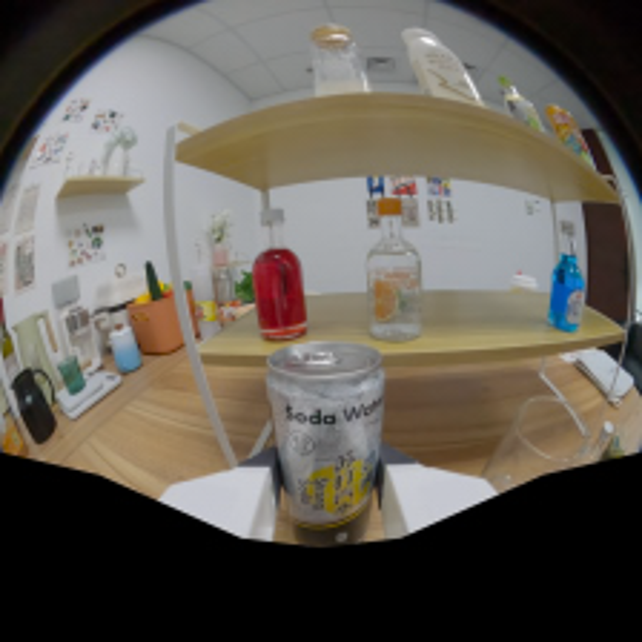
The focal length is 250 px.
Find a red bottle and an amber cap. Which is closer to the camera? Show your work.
Red bottle: at (276, 276), depth ≈ 17.2 cm
Amber cap: at (385, 204), depth ≈ 15.1 cm
Depths: 15.1 < 17.2
Answer: amber cap
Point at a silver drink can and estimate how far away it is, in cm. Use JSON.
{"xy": [325, 399], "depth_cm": 8.2}
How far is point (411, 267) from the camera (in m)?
0.152
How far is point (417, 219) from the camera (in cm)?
171.9
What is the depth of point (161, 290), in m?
0.577
